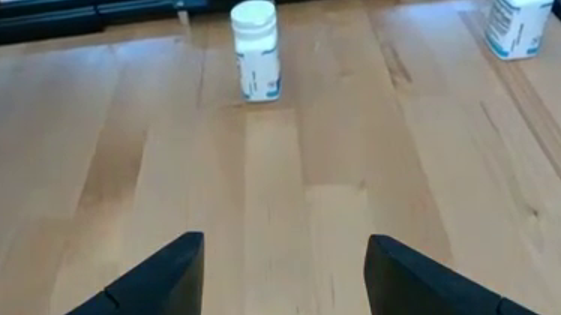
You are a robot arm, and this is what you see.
<question>How far do I shift left or right to line up with the bottle at [521, 3] in centimeters? Format: JSON Count left as positive.</question>
<answer>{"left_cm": -23.4}</answer>
<question>Work out how far the bottle at [521, 3] is from the camera's viewpoint. Measure in centimeters. Format: JSON</question>
<answer>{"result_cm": 42.6}</answer>
<question>Find the gripper-frame vertical offset from the pointing axis to the bottle at [521, 3]. Measure in centimeters. Format: JSON Use signs: + is up.</question>
<answer>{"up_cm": 5.0}</answer>
